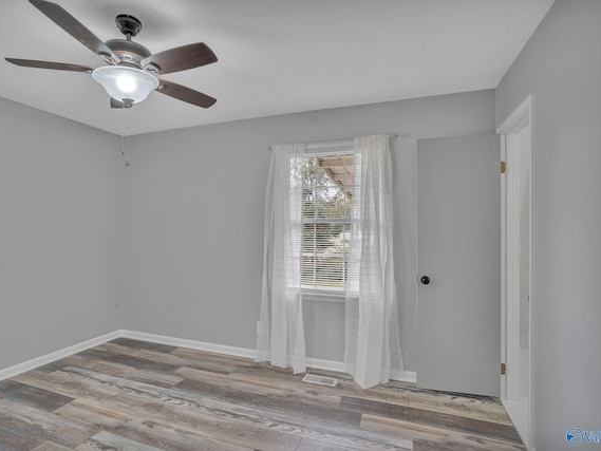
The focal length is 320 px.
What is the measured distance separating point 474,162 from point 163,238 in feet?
11.3

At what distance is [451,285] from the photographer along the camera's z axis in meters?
2.75

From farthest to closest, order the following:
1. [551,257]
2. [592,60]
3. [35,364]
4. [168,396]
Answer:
[35,364]
[168,396]
[551,257]
[592,60]

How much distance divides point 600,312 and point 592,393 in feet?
1.14

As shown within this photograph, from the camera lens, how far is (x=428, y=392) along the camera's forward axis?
2.79 m

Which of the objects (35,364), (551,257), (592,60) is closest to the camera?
(592,60)

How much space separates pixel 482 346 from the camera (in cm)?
268

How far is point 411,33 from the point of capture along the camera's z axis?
6.50 feet

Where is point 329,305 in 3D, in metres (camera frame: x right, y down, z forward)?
(0.29, 0.81, 3.24)

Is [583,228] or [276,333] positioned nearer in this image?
[583,228]

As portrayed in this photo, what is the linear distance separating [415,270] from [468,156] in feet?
3.56

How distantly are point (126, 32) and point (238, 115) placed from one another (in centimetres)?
168

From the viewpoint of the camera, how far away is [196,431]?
223cm

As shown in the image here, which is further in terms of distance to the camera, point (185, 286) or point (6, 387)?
point (185, 286)

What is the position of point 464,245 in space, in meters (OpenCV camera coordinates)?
(1.37, 0.17, 2.72)

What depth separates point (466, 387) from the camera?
2.72 m

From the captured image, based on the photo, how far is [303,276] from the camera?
11.0ft

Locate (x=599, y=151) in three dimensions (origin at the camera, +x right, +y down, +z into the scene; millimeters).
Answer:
(1190, -295, 1308)

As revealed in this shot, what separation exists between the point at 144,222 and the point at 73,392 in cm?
198

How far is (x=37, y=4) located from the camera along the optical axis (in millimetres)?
1228

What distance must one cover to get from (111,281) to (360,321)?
3.15m

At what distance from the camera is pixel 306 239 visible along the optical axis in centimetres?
333

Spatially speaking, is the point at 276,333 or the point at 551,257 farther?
the point at 276,333
